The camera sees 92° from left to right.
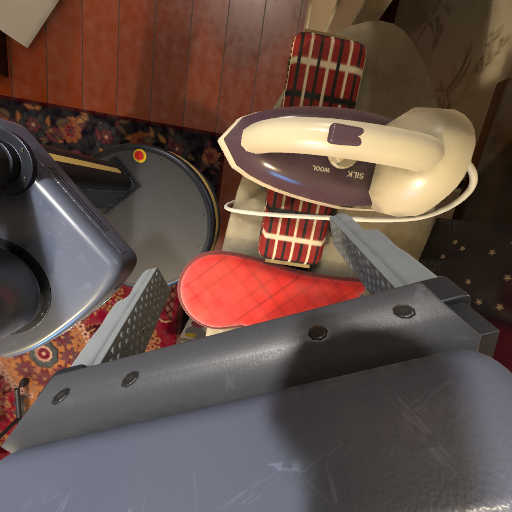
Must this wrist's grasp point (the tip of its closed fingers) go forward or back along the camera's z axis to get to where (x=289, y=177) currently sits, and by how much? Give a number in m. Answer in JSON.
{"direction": "forward", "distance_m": 0.122}

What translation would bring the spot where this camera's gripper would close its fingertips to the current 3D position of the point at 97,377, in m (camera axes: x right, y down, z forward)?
(-0.038, 0.034, -0.087)

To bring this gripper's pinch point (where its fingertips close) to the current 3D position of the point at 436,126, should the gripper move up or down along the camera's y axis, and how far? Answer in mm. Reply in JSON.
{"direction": "up", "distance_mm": 116}

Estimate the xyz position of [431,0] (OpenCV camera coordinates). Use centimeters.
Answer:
(55.4, -80.7, 77.1)

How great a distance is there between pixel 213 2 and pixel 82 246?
1228 mm

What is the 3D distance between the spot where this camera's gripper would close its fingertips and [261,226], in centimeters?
21.6

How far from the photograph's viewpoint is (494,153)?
0.37 m

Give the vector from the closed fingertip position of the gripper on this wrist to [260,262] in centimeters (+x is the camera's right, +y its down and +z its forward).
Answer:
(1.4, 1.0, 22.6)

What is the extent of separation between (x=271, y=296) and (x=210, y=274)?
0.332ft

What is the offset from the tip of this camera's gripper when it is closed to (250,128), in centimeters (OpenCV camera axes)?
(0.1, -13.1, 9.6)

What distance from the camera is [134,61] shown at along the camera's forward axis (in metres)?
1.06

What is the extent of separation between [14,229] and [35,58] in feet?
3.98

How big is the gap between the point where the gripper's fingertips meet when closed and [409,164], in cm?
17.3

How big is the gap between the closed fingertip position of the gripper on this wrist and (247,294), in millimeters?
236

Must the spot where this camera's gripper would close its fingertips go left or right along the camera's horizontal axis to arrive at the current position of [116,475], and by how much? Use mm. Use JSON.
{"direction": "left", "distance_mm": 19}

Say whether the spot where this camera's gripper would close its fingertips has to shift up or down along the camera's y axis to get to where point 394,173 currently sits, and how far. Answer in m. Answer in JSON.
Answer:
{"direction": "up", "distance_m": 0.082}

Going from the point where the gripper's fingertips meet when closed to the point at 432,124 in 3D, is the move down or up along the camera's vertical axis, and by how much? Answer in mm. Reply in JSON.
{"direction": "up", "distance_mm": 119}

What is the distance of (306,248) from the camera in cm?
36.1

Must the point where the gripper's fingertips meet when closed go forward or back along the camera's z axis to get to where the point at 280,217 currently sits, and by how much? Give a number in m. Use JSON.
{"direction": "forward", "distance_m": 0.194}

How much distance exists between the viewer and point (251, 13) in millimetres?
1029
